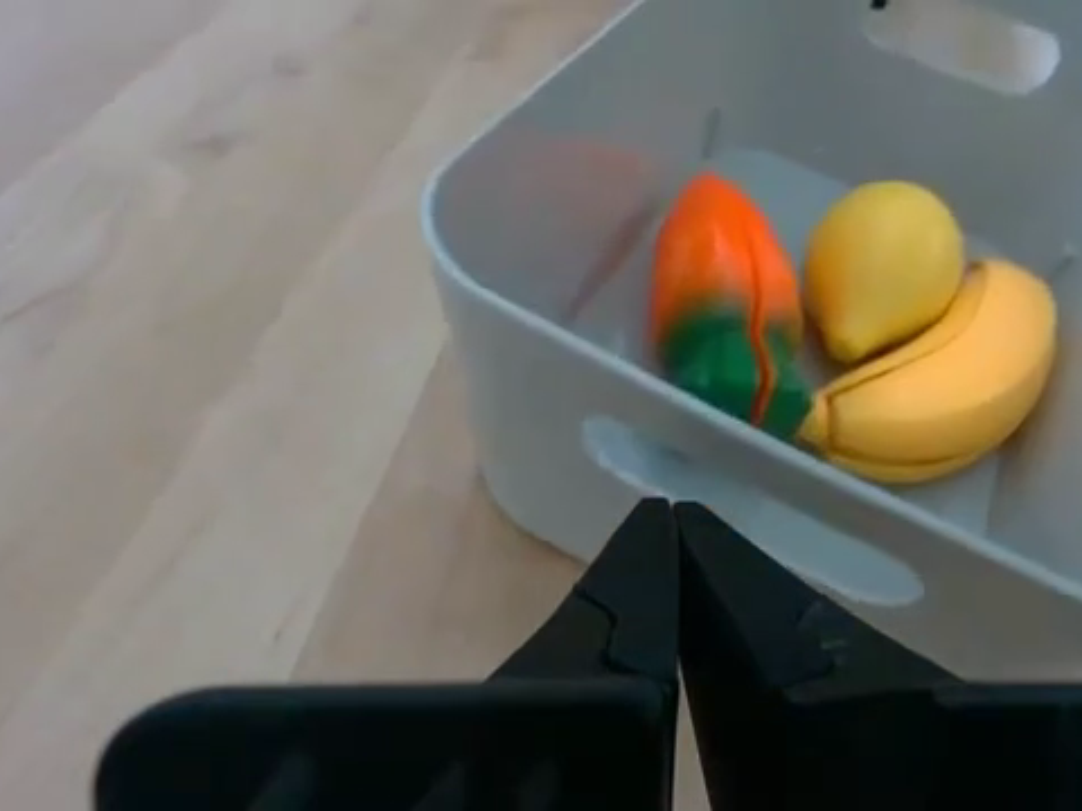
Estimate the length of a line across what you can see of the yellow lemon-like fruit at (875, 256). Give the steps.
Actual span ~ 4.3 cm
Edge pixels: (845, 195), (915, 334)
Span in the image = sqrt((915 - 845)**2 + (334 - 195)**2) = 156 px
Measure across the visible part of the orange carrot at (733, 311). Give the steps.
Actual span ~ 3.8 cm
Edge pixels: (648, 322), (798, 303)
Span in the image = sqrt((798 - 648)**2 + (322 - 303)**2) = 151 px
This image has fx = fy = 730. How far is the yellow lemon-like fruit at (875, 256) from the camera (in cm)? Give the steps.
Distance = focal length * actual span / span in the image = 730 * 4.3 / 156 = 20.1 cm
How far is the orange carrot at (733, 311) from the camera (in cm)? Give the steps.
Distance = focal length * actual span / span in the image = 730 * 3.8 / 151 = 18.4 cm
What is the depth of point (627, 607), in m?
0.071
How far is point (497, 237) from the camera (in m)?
0.163
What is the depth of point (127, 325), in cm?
19.2
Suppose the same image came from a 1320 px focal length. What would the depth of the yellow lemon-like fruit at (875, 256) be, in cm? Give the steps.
Distance = focal length * actual span / span in the image = 1320 * 4.3 / 156 = 36.4 cm
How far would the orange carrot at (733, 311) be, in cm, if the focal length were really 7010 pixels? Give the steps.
Distance = focal length * actual span / span in the image = 7010 * 3.8 / 151 = 176.4 cm
